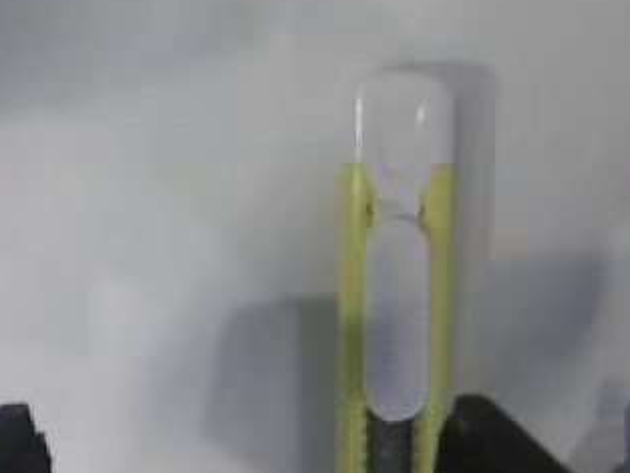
Tell me the distance from the camera to the yellow knife at pixel (399, 381).
A. 5.5 inches
B. 3.9 inches
Answer: A
In this photo, does the spot at (262, 262) lie less than 4 inches from the point the shot was taken from?
A. No
B. Yes
Answer: A
Tell me how far into the scene the spot at (115, 260) sits, measured from the camera.
A. 3.0 inches
B. 5.9 inches
Answer: B
For this image, determine the depth of the spot at (75, 164).
A. 10.9 inches
B. 5.8 inches
Answer: B
Camera-to-spot at (288, 411) range?
A. 18.2 inches
B. 31.9 inches
C. 6.0 inches
D. 10.4 inches
Answer: C
Are the camera and the spot at (186, 387) less than 14 inches apart?
A. No
B. Yes
Answer: B
What depth would a depth sensor at the camera report for the spot at (85, 393)?
A. 0.8 inches
B. 6.0 inches
C. 3.0 inches
D. 1.6 inches
Answer: B
